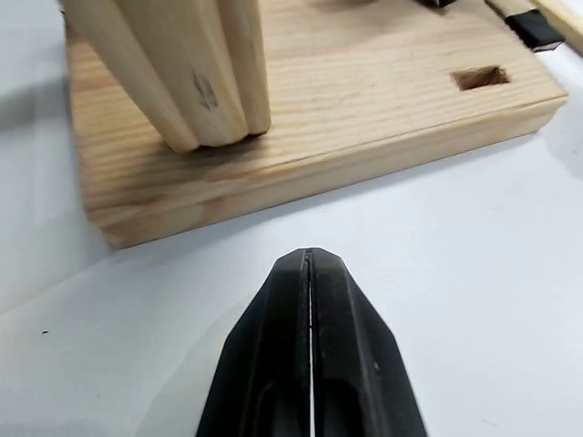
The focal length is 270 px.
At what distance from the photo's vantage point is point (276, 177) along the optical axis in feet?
0.394

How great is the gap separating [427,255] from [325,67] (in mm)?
109

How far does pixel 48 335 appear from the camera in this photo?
0.104 m

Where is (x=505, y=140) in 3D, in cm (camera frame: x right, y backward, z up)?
(12.7, -17.3, 6.0)

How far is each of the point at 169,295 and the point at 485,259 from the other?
146 millimetres

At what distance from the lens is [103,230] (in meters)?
0.109

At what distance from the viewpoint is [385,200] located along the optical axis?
0.144 metres

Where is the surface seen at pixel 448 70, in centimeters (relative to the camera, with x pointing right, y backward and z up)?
(8.3, -15.7, 9.4)

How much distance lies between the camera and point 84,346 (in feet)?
0.340

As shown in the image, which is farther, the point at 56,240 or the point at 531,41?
the point at 531,41

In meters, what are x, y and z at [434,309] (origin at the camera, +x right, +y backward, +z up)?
(0.059, -0.122, -0.032)

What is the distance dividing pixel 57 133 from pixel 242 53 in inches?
4.47

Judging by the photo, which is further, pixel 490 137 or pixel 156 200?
pixel 490 137

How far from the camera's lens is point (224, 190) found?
116 millimetres

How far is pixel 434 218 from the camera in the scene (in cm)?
14.1

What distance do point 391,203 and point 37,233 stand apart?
0.162 meters

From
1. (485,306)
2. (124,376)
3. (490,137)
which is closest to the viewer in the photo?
(124,376)

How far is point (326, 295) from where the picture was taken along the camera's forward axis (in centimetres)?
6.8

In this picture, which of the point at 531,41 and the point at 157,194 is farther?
the point at 531,41

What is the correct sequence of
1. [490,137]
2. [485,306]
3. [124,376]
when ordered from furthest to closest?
[490,137], [485,306], [124,376]

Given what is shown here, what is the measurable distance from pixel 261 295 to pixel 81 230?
0.101 meters

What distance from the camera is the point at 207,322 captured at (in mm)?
111

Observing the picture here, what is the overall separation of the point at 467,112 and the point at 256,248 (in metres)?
0.129
